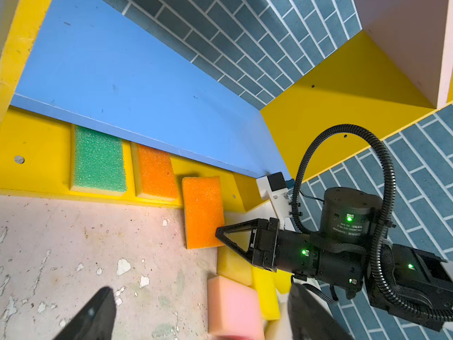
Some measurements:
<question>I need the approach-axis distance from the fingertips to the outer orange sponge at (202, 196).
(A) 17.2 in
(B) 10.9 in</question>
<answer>B</answer>
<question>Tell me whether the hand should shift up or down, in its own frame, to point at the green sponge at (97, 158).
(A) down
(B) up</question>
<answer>A</answer>
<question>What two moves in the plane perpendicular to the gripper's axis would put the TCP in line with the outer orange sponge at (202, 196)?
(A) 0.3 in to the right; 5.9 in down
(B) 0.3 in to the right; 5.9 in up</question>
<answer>A</answer>
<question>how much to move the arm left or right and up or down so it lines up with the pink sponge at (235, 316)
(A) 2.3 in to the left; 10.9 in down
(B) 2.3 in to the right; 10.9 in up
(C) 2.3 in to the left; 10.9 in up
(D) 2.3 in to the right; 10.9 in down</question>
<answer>D</answer>
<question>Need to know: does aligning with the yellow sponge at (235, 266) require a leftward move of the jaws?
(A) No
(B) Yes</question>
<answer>A</answer>
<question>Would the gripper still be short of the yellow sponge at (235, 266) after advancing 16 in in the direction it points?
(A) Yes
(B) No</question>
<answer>B</answer>
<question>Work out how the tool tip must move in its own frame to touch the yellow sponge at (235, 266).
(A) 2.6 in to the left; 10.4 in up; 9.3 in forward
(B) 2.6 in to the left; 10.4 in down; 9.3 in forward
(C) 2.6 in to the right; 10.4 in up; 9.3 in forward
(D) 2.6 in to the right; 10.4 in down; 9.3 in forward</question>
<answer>D</answer>
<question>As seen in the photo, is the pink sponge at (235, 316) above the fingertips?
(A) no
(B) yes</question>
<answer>A</answer>
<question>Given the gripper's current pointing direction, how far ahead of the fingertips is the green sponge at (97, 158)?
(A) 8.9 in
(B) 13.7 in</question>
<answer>A</answer>
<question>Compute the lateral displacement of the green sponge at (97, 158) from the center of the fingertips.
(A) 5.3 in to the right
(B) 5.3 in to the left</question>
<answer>B</answer>
